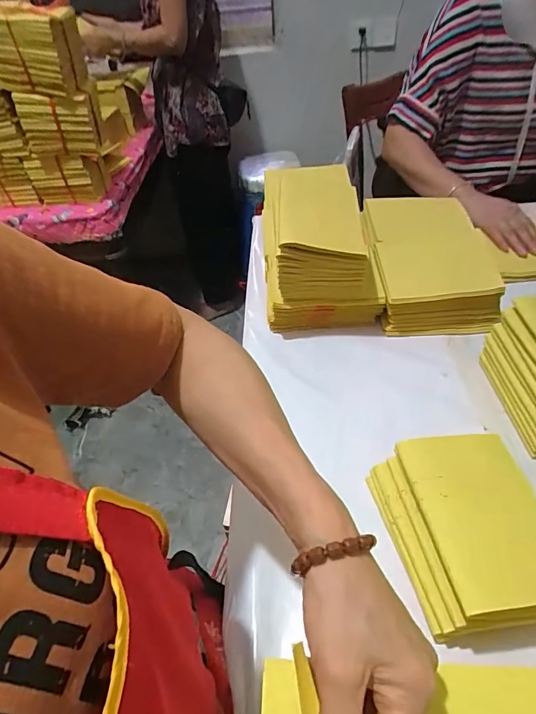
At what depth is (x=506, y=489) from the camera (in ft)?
1.249

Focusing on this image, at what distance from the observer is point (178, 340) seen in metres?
0.298

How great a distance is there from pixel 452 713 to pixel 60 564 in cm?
23.7

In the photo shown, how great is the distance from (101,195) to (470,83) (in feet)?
3.148

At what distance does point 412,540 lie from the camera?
0.406 m

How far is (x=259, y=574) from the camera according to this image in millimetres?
415

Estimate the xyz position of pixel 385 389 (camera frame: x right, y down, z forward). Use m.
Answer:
(0.163, 0.045, 0.586)

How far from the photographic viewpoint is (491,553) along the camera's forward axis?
0.346 m

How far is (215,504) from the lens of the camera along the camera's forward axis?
1.444 m

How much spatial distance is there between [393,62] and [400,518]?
2.172m

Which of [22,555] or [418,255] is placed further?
[418,255]

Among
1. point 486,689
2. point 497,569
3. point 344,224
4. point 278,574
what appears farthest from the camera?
point 344,224

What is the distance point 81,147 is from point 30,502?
1173mm

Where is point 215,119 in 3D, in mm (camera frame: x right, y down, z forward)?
(-186, -838, 1493)

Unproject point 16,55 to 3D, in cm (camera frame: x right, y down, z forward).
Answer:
(-55.0, -66.0, 92.6)

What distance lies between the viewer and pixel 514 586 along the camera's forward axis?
324 mm

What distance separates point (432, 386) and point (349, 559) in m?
0.406

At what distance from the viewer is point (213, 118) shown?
1.489 m

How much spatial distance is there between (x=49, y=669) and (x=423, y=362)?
1.809 ft

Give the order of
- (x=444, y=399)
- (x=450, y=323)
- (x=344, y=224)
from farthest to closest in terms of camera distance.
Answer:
(x=344, y=224)
(x=450, y=323)
(x=444, y=399)

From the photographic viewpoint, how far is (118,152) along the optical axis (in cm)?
138.4

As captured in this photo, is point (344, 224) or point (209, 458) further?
point (209, 458)

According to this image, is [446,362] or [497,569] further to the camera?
[446,362]
